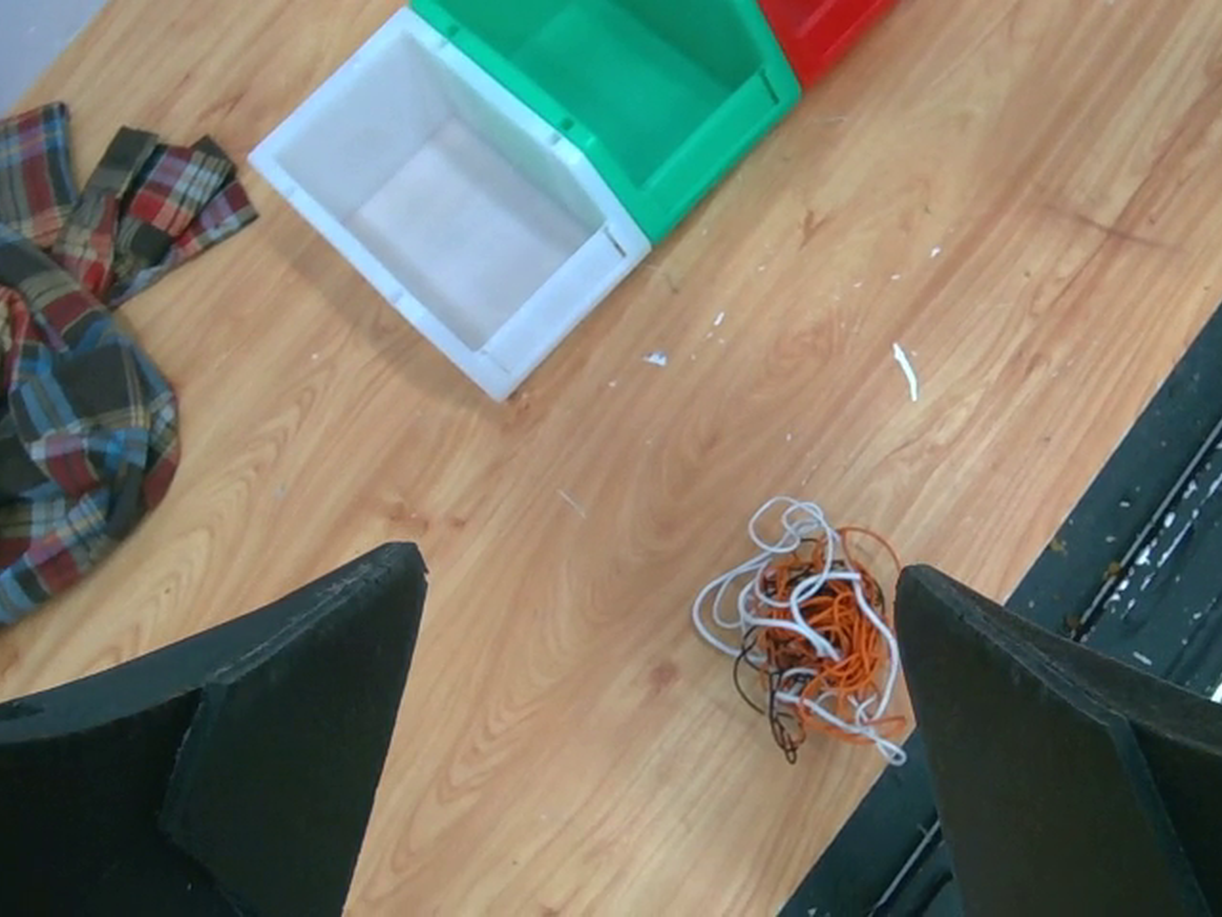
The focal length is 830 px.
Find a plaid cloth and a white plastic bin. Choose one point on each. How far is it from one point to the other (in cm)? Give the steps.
Plaid cloth: at (6, 411), depth ≈ 48.9 cm
White plastic bin: at (445, 190), depth ≈ 50.3 cm
Offset across the image ≈ 29.4 cm
Depth offset = 50.3 − 48.9 = 1.4 cm
Total distance = √(offset across the image² + depth offset²) = √(29.4² + 1.4²) = 29.4 cm
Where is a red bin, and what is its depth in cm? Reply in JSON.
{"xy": [827, 39], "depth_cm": 44.9}
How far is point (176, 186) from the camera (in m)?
0.515
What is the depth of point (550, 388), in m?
0.471
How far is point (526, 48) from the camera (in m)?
0.516
